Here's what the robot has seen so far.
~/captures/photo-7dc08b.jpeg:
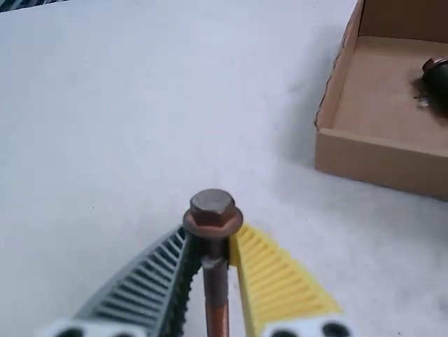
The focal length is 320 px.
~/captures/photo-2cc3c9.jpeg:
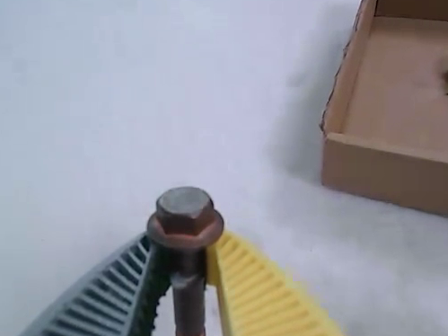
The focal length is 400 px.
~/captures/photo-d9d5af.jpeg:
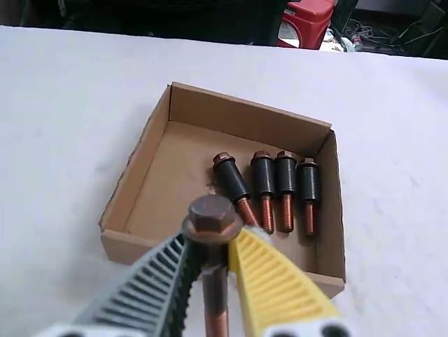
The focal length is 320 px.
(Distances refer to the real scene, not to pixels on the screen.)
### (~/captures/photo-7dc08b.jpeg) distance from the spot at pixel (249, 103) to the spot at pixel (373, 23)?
Around 121 mm

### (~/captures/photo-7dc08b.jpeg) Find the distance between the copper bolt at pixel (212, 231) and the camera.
Around 106 mm

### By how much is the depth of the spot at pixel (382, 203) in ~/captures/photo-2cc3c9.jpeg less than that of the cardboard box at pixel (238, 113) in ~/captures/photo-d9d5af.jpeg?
79 mm

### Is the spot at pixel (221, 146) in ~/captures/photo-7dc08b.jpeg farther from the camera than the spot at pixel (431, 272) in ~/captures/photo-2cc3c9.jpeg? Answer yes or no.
Yes

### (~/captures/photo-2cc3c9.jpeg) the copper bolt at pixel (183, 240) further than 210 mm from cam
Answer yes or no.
No

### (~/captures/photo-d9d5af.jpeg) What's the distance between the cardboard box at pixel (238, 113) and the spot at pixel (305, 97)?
Around 114 mm

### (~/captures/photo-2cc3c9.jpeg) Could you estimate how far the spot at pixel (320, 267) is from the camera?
Around 193 mm

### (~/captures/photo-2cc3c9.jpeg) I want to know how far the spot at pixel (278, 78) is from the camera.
Around 265 mm

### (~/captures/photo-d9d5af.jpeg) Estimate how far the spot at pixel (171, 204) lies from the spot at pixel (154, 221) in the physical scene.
Around 19 mm

